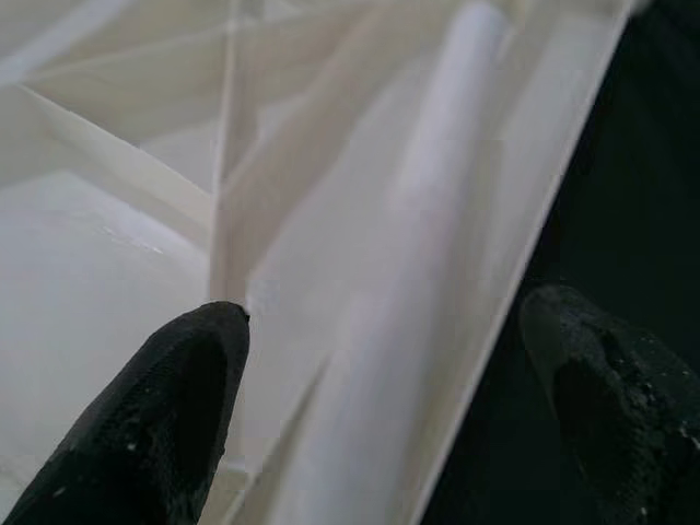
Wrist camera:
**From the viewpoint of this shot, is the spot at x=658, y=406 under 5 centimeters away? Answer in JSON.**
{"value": false}

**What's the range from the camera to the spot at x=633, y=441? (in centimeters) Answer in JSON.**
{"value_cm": 6.4}

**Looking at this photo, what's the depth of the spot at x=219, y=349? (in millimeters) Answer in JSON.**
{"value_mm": 84}

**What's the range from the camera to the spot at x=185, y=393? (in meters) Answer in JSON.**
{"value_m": 0.070}

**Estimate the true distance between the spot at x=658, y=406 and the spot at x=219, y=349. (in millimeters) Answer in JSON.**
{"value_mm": 71}

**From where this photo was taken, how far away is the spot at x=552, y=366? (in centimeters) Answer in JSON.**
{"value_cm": 8.5}

